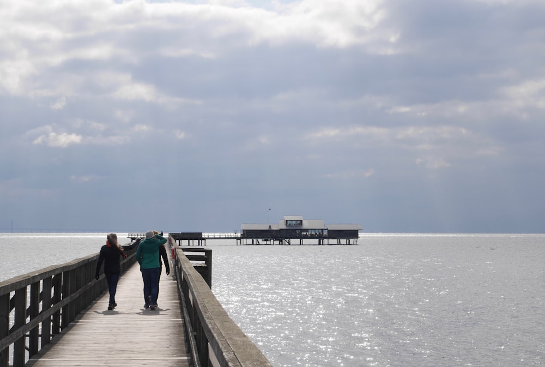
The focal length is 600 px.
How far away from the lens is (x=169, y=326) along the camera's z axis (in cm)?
1086

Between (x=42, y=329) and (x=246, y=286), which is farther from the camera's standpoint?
(x=246, y=286)

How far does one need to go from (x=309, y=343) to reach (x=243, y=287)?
85.2 ft

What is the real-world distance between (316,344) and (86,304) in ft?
51.8

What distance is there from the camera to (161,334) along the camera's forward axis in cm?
1008

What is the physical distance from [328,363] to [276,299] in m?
21.1

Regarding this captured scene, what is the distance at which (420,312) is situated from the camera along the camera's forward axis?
39.0 metres

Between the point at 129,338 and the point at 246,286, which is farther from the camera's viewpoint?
the point at 246,286

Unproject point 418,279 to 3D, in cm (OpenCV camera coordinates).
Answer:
(1603, 1055, 6544)

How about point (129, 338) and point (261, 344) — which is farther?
point (261, 344)

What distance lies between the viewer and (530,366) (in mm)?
23609

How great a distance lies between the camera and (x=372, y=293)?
49.8 meters

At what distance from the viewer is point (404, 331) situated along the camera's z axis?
31.4m

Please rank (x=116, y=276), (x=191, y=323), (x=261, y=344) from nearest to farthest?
(x=191, y=323) < (x=116, y=276) < (x=261, y=344)

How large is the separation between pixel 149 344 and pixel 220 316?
4876 mm

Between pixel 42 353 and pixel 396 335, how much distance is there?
2424 centimetres

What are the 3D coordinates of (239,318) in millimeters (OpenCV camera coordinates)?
(-1901, 7762, 34312)

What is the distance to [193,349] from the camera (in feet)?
23.2

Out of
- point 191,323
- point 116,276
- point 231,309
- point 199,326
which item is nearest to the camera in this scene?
point 199,326

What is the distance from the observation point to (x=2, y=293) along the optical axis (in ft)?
21.1

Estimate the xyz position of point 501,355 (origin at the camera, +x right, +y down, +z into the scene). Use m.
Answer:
(9.78, 7.37, 25.45)

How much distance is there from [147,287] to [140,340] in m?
3.97

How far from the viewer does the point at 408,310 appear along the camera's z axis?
39719mm
